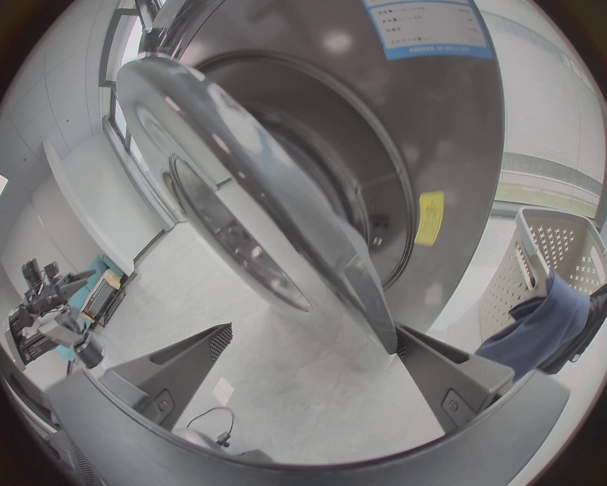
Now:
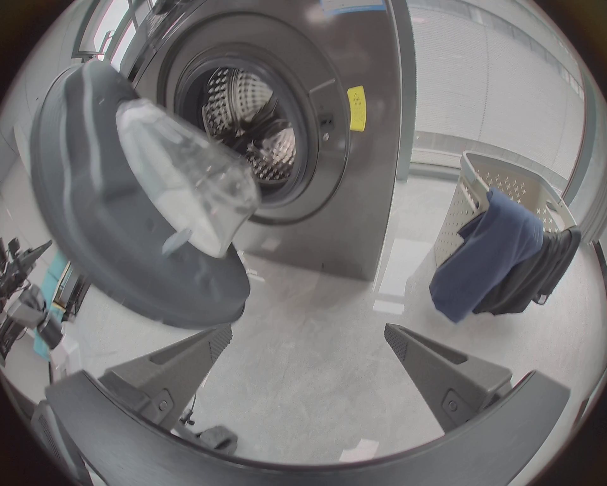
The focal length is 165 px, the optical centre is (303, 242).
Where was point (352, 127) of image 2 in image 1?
[417, 241]
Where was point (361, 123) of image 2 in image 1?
[431, 237]
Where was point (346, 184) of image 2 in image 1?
[397, 286]
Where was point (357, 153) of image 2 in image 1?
[416, 264]
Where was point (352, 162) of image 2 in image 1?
[408, 270]
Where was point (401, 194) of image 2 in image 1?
hidden
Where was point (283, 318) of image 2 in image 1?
[314, 378]
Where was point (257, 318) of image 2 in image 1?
[288, 375]
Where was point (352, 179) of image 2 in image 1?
[404, 283]
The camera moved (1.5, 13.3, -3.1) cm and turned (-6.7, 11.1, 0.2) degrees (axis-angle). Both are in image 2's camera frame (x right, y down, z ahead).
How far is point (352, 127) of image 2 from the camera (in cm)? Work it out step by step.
Same point in image 1: (417, 241)
Lens distortion: too large to triangulate
Estimated depth ~ 18.7 cm
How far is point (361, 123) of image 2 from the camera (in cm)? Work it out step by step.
Same point in image 1: (431, 237)
Lens distortion: too large to triangulate
Estimated depth ~ 17.8 cm
